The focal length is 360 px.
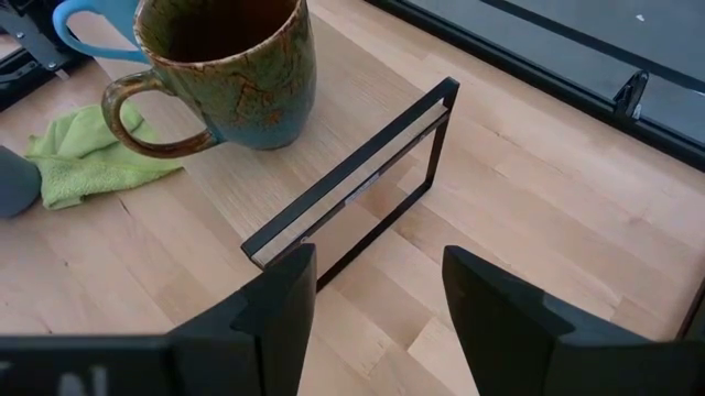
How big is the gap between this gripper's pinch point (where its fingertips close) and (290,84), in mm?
151

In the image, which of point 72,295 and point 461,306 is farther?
point 72,295

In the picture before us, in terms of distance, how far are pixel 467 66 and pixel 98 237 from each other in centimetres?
54.0

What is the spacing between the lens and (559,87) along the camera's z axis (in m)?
0.476

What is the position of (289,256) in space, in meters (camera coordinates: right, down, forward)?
(-0.017, 0.016, 0.095)

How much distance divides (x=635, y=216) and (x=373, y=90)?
0.336m

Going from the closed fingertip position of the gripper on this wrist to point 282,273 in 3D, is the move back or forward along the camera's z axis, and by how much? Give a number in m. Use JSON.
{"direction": "back", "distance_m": 0.026}

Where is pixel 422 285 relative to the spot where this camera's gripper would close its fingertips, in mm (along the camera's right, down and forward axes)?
(64, 75, 277)

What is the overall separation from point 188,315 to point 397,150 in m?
0.288

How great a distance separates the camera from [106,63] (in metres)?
0.391

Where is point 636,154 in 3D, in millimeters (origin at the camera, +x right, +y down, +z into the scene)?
(350, -54, 438)

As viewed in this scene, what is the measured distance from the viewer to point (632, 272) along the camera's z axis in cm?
37.8

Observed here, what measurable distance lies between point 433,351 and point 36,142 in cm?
58.0

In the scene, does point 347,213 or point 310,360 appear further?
point 347,213

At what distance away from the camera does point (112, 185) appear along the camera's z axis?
0.450m

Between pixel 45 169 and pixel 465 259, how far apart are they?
0.543 metres

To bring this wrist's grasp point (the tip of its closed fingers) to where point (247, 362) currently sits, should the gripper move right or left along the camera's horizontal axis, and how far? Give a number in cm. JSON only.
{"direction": "left", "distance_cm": 2.6}

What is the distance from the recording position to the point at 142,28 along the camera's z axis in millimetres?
205

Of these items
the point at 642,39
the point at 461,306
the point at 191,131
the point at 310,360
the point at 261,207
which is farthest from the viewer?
the point at 642,39

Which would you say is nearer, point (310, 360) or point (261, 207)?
point (261, 207)

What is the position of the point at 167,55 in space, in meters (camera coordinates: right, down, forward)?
(-0.114, -0.088, 0.219)

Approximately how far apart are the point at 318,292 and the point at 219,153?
0.183 meters

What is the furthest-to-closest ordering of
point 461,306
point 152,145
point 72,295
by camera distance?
point 72,295, point 152,145, point 461,306

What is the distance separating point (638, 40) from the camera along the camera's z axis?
1.816 metres

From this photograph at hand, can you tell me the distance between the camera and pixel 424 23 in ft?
1.799

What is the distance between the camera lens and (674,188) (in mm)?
416

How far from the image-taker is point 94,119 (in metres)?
0.488
